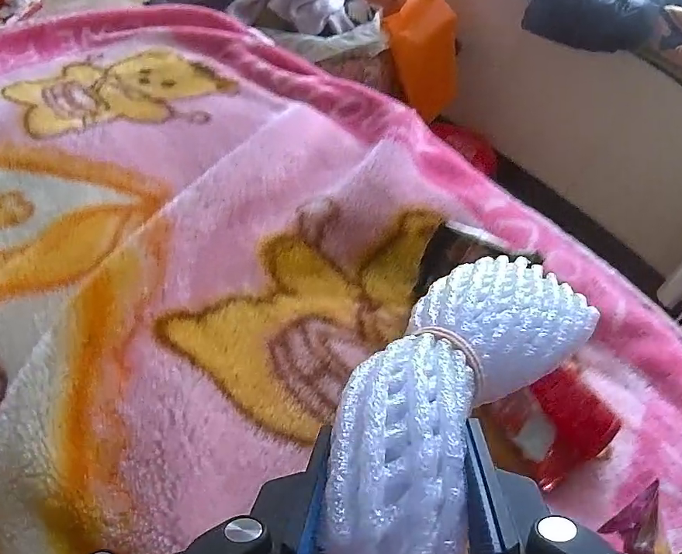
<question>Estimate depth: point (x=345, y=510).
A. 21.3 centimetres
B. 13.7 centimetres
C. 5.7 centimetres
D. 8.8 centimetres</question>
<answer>D.</answer>
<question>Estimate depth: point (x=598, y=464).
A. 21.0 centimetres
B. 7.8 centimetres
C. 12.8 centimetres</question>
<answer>A.</answer>
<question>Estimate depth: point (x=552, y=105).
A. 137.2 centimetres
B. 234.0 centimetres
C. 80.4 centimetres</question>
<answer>A.</answer>
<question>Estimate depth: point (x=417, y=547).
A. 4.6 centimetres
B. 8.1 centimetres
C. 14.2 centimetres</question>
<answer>B.</answer>
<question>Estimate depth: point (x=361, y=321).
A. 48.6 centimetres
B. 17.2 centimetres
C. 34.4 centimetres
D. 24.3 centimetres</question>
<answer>D.</answer>
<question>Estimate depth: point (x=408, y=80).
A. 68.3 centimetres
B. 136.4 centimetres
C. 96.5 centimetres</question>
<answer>B.</answer>
